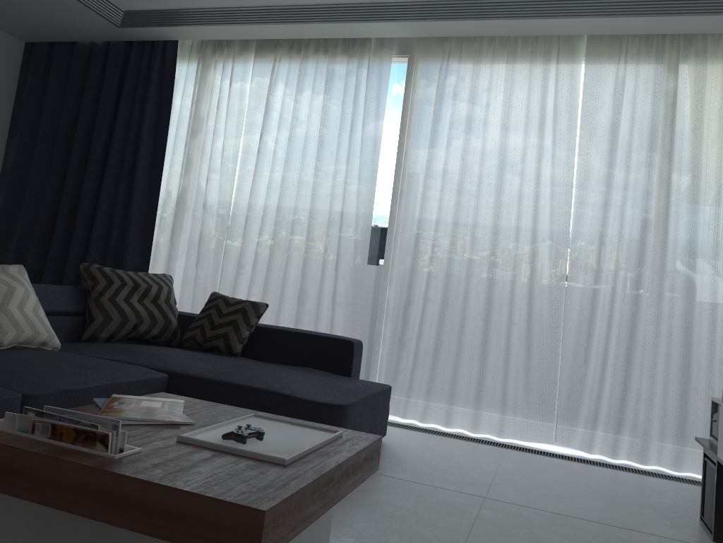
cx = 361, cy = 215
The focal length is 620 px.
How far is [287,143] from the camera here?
464 centimetres

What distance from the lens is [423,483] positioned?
265 cm

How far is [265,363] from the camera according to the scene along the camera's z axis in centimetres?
340

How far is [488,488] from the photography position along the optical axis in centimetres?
271

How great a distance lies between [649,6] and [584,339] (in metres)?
1.94

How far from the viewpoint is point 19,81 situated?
5385 millimetres

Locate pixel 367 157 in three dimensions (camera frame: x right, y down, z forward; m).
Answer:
(0.04, -0.41, 4.40)

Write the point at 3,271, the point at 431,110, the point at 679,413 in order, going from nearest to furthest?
the point at 3,271 → the point at 679,413 → the point at 431,110

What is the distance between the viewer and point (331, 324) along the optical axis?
4.23 meters

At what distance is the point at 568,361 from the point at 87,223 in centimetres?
371

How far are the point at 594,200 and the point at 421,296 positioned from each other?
4.09 feet

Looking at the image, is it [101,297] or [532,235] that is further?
[532,235]

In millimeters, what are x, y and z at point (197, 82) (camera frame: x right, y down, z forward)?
(-1283, -1041, 4873)

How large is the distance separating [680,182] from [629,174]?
29 cm

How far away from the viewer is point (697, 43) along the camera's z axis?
376 centimetres

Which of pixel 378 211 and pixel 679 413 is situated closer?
pixel 679 413

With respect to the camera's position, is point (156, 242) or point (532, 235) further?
point (156, 242)

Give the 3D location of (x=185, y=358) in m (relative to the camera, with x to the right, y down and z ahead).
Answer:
(-0.88, 0.72, 3.13)

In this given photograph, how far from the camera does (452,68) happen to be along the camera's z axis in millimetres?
4274

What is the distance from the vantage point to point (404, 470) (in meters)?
2.83

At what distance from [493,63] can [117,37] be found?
3001 millimetres

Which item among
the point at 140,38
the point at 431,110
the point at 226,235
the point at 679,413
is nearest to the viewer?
the point at 679,413

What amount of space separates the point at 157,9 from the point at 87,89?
45.8 inches
